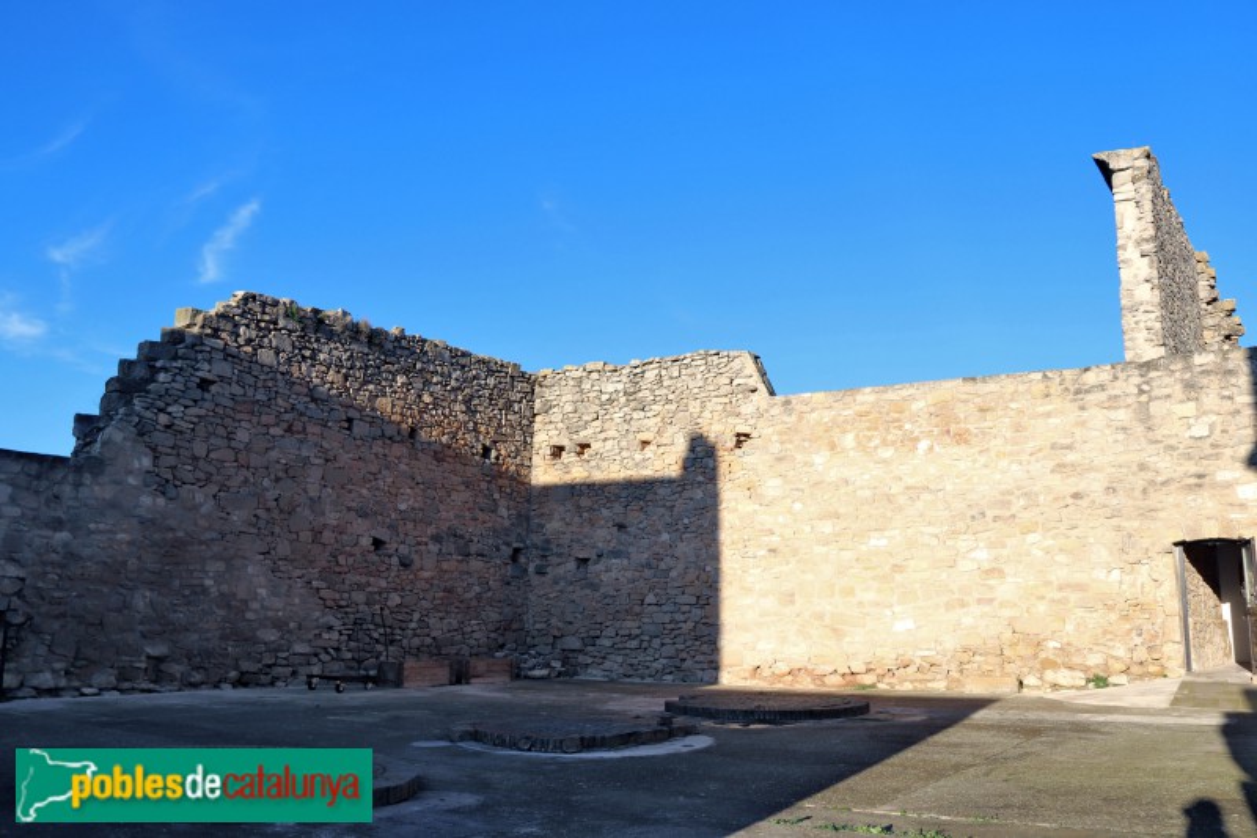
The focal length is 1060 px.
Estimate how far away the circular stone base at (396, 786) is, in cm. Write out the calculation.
Endpoints: (373, 782), (426, 782)
Actual size ≈ 26.6 cm
Apparent size = 426 - 373 = 53 px
Distance from the camera = focal length * actual size / apparent size = 1060 * 26.6 / 53 = 532.0 cm
